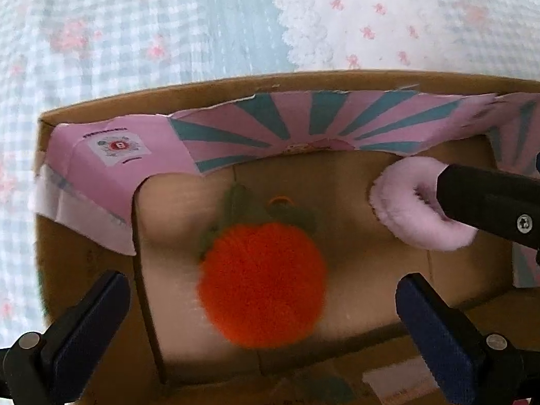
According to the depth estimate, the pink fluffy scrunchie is 175mm from the camera.
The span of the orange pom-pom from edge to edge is 69mm.
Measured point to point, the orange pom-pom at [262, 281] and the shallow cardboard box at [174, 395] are 106mm apart.
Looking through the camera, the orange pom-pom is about 158mm away.
